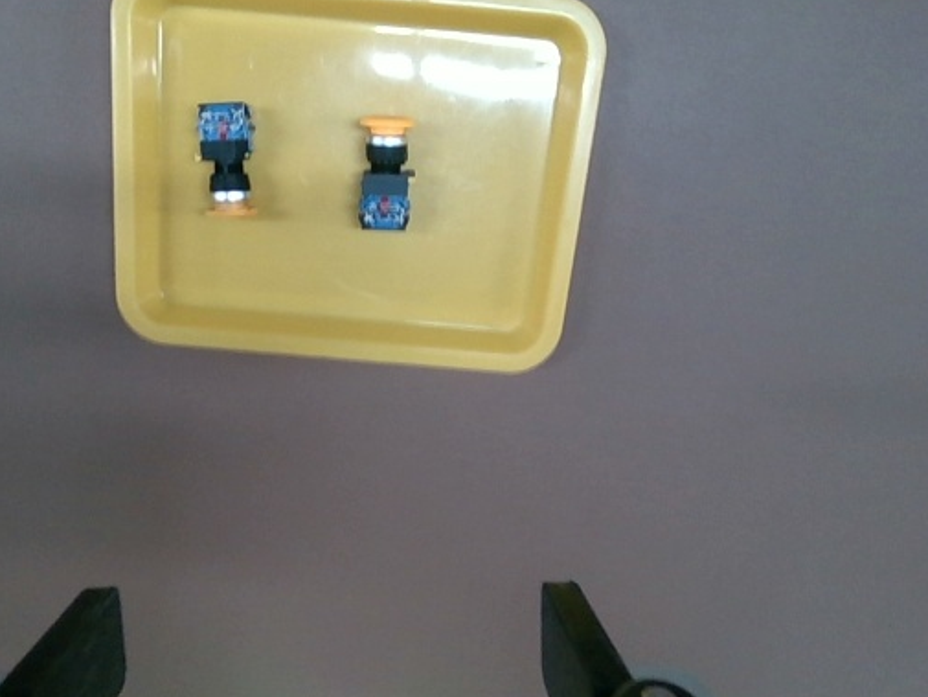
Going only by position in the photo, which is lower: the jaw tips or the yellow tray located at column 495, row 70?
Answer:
the jaw tips
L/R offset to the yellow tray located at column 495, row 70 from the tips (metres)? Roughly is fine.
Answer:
right 0.10m
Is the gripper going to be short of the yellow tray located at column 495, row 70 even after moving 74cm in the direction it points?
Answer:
nope
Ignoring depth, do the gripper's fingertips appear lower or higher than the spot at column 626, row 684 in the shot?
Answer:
higher
